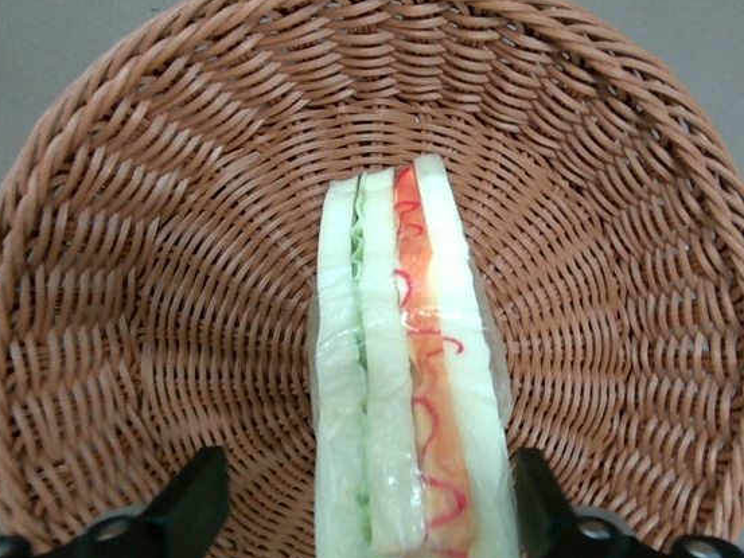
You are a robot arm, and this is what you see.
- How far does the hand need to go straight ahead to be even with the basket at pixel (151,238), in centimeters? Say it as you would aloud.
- Seven centimetres.
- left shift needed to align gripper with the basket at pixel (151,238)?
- Yes.
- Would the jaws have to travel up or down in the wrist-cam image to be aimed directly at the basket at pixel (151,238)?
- Up.
